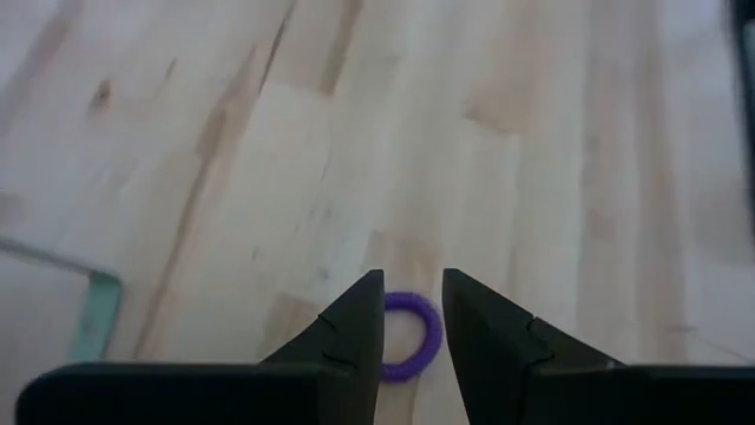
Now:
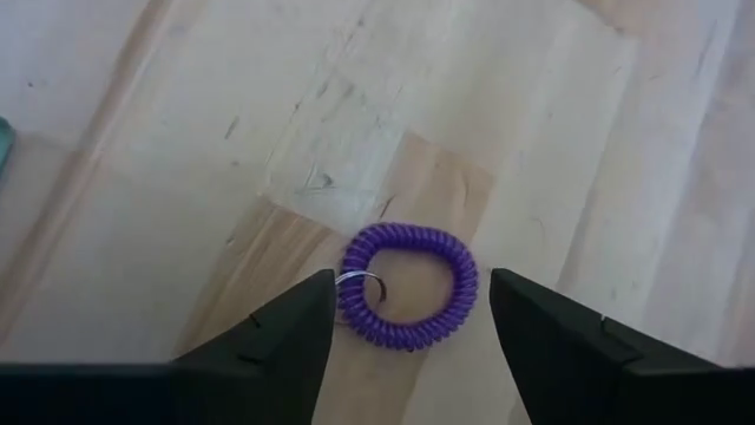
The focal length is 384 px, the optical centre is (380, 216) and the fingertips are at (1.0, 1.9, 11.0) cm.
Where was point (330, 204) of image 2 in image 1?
[329, 290]
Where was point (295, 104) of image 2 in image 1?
[294, 227]
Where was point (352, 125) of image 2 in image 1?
[334, 235]
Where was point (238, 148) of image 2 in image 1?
[261, 264]
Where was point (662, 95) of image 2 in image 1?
[546, 169]
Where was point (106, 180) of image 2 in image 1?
[180, 300]
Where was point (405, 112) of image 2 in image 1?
[368, 219]
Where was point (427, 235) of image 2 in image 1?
[400, 297]
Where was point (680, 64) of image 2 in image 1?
[553, 145]
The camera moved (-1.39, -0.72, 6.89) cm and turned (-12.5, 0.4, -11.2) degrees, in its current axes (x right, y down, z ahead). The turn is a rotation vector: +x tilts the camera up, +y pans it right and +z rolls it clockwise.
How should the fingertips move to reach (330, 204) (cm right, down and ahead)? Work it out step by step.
In image 1: (329, 290)
Lens distortion: small, but the point shifts too little to triangulate reliably
Depth ≈ 14.4 cm
Right of the camera = (x − centre x) × depth ÷ focal length = (330 − 380) × 14.4 ÷ 384 = -1.9 cm
Down from the camera = (y − centre y) × depth ÷ focal length = (204 − 216) × 14.4 ÷ 384 = -0.5 cm
From the fingertips = (right, down, depth) − fingertips = (-1.9, -0.5, 14.4) − (1.0, 1.9, 11.0) = (-2.9, -2.4, 3.4) cm
Would the fingertips close on that exact spot? no
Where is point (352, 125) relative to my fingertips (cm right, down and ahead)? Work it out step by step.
In image 1: (334, 235)
Lens distortion: small
With the camera's turn undone = (334, 235) rotated by (12.5, -0.4, 11.2) degrees = (336, 141)
Shift in x = 336 − 352 = -16 px
Pixels from centre = 336 − 380 = -44 px
Depth = (focal length × move right − pixels from centre × move ahead) ÷ shift = (384 × (-1.39) − (-44) × 6.89) ÷ (-16) = (-533.76 − (-303.16)) ÷ (-16) = -230.6 ÷ (-16) = 14.4 cm
Right of the camera = (x − centre x) × depth ÷ focal length = (352 − 380) × 14.4 ÷ 384 = -1.1 cm
Down from the camera = (y − centre y) × depth ÷ focal length = (125 − 216) × 14.4 ÷ 384 = -3.4 cm
From the fingertips = (right, down, depth) − fingertips = (-1.1, -3.4, 14.4) − (1.0, 1.9, 11.0) = (-2.1, -5.3, 3.4) cm
Would the fingertips close on that exact spot? no
